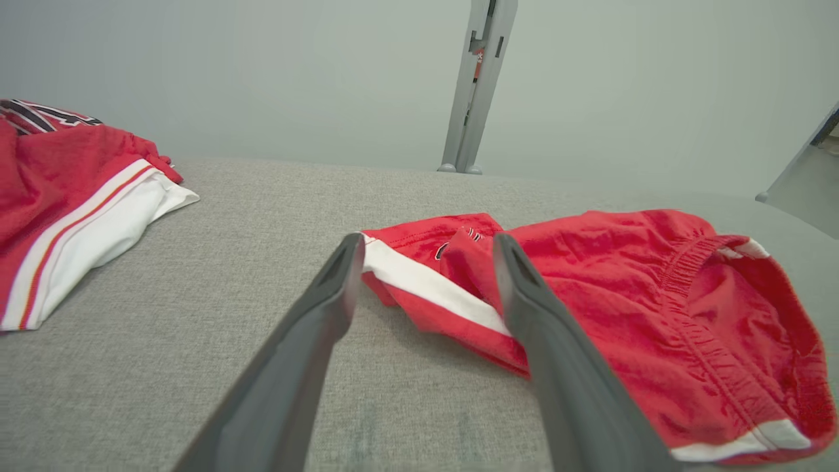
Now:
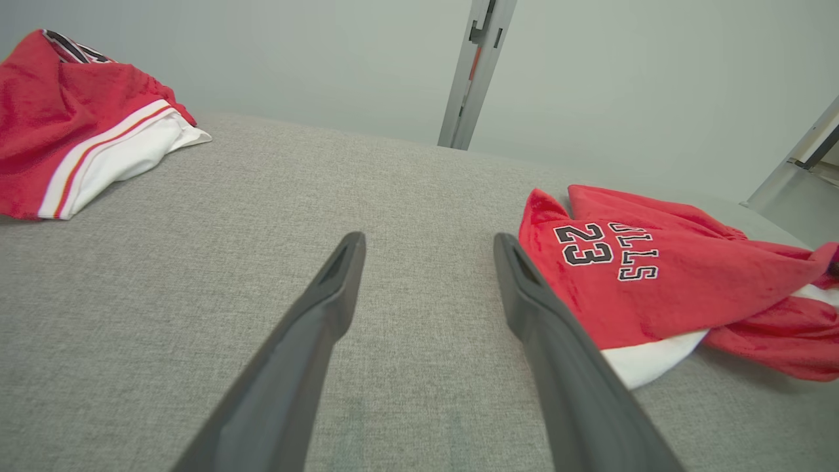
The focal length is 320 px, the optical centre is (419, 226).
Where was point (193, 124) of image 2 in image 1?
[178, 182]
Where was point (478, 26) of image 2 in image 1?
[478, 36]
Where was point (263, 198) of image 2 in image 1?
[260, 274]
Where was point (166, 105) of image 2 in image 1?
[147, 165]
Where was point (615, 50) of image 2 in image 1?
[623, 49]
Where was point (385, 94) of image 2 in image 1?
[383, 115]
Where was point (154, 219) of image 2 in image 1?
[135, 319]
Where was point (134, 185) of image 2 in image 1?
[113, 271]
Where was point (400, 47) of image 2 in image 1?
[397, 65]
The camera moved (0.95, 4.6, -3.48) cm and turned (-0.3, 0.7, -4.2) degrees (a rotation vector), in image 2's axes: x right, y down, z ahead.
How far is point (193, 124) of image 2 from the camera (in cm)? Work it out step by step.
In image 1: (178, 182)
Lens distortion: small
Without the rotation = (178, 182) rotated by (0.3, -0.7, 4.2) degrees = (176, 162)
Shift in y = 162 - 124 = 38 px
Pixels from centre = 162 - 226 = -64 px
Depth = (focal length * move down - pixels from centre * move ahead) / shift = (320 * 4.6 - (-64) * (-3.48)) / 38 = (1472 - 222.72) / 38 = 1249.28 / 38 = 32.9 cm
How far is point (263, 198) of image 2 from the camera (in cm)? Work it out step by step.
In image 1: (260, 274)
Lens distortion: small
Without the rotation = (260, 274) rotated by (0.3, -0.7, 4.2) degrees = (252, 261)
Shift in y = 261 - 198 = 63 px
Pixels from centre = 261 - 226 = 35 px
Depth = (focal length * move down - pixels from centre * move ahead) / shift = (320 * 4.6 - 35 * (-3.48)) / 63 = (1472 - (-121.8)) / 63 = 1593.8 / 63 = 25.3 cm
